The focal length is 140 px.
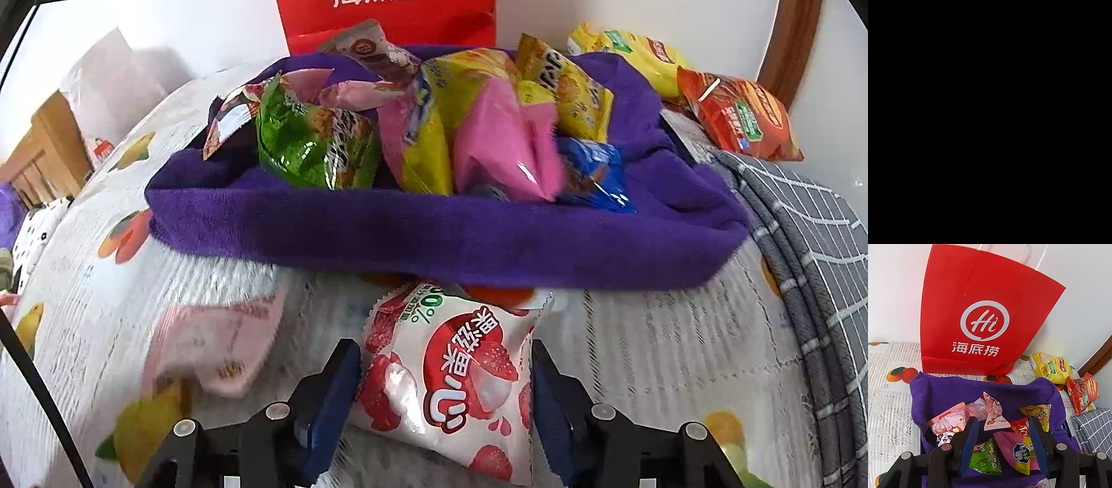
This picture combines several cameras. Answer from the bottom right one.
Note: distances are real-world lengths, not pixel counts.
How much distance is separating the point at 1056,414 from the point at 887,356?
469 mm

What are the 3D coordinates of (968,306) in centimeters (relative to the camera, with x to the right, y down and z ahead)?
(-3.5, -9.5, 20.9)

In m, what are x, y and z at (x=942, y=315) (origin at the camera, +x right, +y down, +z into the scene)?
(-0.078, -0.084, 0.213)

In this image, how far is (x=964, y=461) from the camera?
0.069m

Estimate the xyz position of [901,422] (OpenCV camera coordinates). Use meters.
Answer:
(-0.173, 0.100, 0.213)

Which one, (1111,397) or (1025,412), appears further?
(1111,397)

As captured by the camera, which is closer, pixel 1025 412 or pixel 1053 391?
pixel 1025 412

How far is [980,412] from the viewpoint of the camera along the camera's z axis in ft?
0.857

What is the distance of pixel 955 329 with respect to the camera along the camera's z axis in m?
0.238

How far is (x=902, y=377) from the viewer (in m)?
0.281

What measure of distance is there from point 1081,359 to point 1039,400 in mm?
400

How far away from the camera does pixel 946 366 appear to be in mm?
307

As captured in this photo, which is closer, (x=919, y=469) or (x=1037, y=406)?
(x=919, y=469)

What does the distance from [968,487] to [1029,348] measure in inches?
17.17

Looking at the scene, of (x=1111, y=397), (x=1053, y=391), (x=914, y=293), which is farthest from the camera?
(x=1111, y=397)

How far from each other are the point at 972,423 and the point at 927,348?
211mm

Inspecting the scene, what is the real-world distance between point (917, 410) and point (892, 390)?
10.1 cm

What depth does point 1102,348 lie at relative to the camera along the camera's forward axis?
0.505 metres

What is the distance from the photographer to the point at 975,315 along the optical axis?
22.3 centimetres

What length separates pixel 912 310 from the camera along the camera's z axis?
0.978 feet

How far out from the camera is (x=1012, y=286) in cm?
19.1

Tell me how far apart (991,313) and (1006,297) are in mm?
38

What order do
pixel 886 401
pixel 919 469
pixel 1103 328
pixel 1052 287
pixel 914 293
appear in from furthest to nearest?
1. pixel 1103 328
2. pixel 914 293
3. pixel 886 401
4. pixel 1052 287
5. pixel 919 469
